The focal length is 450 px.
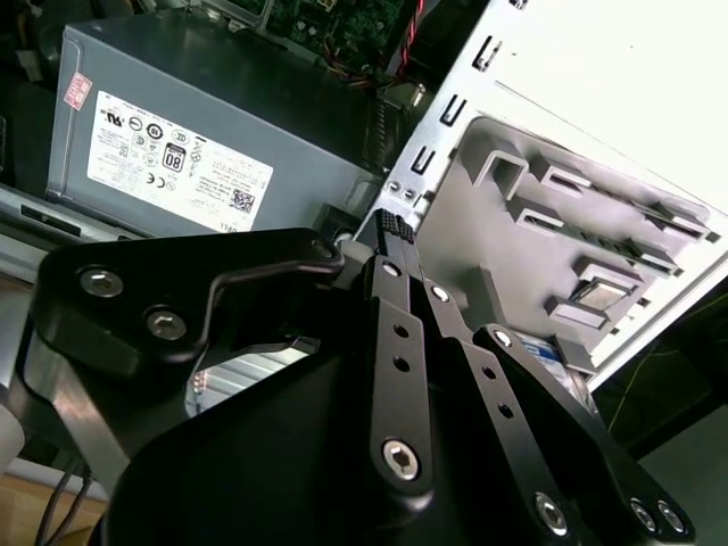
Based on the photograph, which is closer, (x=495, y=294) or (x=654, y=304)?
(x=495, y=294)

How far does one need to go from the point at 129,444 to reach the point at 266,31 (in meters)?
0.284

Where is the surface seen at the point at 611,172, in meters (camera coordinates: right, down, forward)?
(0.194, -0.077, 0.347)

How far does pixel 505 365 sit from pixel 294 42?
26.6 centimetres

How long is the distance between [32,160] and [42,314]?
0.757 ft

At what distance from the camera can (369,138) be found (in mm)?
236

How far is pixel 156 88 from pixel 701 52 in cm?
35.1

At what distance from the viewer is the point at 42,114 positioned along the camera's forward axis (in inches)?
11.66

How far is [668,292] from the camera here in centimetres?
41.9

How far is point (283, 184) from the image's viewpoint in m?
0.204

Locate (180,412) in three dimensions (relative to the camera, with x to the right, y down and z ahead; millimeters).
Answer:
(-29, 23, 72)

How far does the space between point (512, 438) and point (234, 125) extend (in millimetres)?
165

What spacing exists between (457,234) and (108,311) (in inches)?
13.46

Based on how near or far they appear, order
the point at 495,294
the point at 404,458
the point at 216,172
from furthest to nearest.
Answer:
the point at 495,294, the point at 216,172, the point at 404,458

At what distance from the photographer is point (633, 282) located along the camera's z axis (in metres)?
0.392

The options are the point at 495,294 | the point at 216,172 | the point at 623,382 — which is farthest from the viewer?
the point at 623,382

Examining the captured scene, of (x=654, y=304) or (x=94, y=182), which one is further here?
(x=654, y=304)

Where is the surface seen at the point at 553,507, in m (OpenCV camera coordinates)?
(0.029, 0.036, 0.068)

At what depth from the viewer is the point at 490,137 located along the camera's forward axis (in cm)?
33.1

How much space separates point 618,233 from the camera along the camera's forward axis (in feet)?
1.241

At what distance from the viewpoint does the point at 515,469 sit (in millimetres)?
72

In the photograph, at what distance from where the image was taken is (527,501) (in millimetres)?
67
